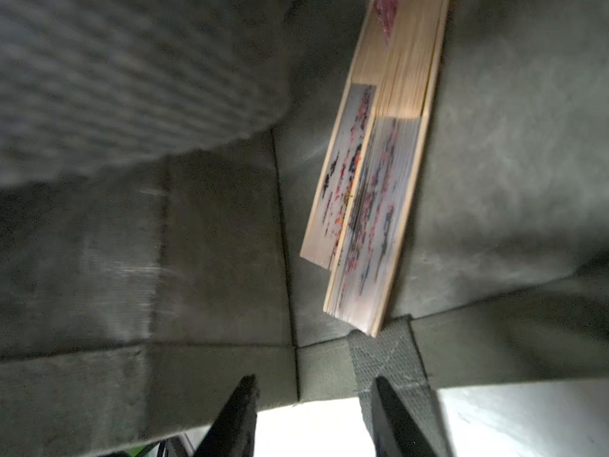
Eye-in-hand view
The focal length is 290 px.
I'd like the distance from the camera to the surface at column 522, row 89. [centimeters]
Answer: The depth is 11.7cm.
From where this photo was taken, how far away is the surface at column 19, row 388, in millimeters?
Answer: The depth is 92mm.
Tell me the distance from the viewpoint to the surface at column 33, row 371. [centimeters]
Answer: The camera is 9.5cm from the surface at column 33, row 371.
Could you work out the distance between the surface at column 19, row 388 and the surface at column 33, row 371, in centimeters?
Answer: That's roughly 0.5cm.
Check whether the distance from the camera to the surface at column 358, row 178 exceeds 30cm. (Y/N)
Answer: N
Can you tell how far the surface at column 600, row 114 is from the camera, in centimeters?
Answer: 9.7cm from the camera.
